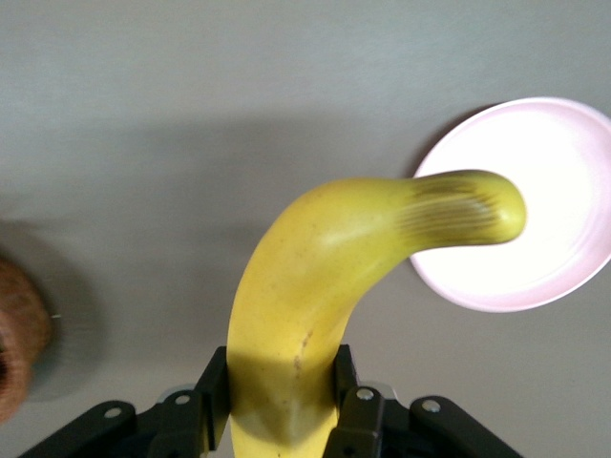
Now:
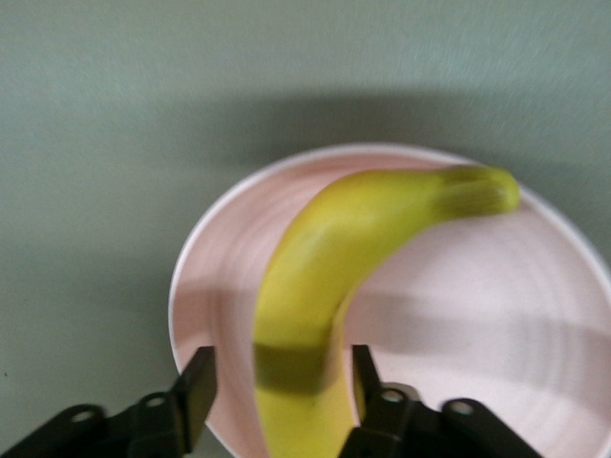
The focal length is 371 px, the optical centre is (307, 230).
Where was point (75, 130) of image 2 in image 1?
[329, 106]
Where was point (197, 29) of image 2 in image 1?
[421, 45]
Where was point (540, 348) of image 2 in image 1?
[597, 191]
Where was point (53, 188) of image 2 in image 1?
[304, 145]
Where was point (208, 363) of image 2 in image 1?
on the gripper
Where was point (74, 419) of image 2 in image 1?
on the gripper
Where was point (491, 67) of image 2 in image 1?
[573, 61]
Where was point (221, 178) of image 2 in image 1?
[427, 128]
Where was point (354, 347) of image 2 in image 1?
on the gripper
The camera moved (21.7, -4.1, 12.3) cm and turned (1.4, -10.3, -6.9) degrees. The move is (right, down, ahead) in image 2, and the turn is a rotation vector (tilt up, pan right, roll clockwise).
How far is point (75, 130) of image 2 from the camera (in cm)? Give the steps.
In image 1: (329, 106)
Lens distortion: small
Without the rotation = (329, 106) rotated by (-1.4, 10.3, 6.9) degrees = (412, 120)
Parallax in x = 412 - 75 = 337 px
Pixels from centre = 412 - 307 = 105 px
Depth = (focal length * move right - pixels from centre * move ahead) / parallax = (371 * 21.7 - 105 * 12.3) / 337 = (8050.7 - 1291.5) / 337 = 6759.2 / 337 = 20.1 cm
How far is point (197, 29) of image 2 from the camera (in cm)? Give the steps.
In image 1: (421, 45)
Lens distortion: small
Without the rotation = (421, 45) rotated by (-1.4, 10.3, 6.9) degrees = (520, 62)
Parallax in x = 520 - 197 = 323 px
Pixels from centre = 520 - 307 = 213 px
Depth = (focal length * move right - pixels from centre * move ahead) / parallax = (371 * 21.7 - 213 * 12.3) / 323 = (8050.7 - 2619.9) / 323 = 5430.8 / 323 = 16.8 cm
